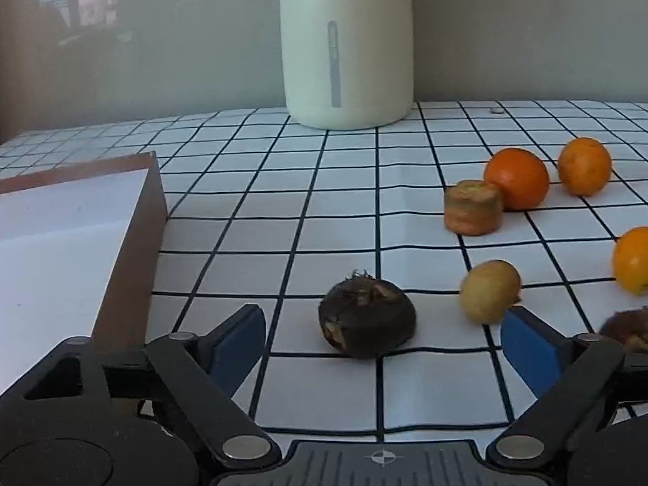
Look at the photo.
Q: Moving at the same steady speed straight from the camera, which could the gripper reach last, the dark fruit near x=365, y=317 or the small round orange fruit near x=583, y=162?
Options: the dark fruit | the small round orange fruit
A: the small round orange fruit
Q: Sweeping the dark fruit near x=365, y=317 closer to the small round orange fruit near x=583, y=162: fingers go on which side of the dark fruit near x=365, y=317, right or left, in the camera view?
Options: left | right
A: left
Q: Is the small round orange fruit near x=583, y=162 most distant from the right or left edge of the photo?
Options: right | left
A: left
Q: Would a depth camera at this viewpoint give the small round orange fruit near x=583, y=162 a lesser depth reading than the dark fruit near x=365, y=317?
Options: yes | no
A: no
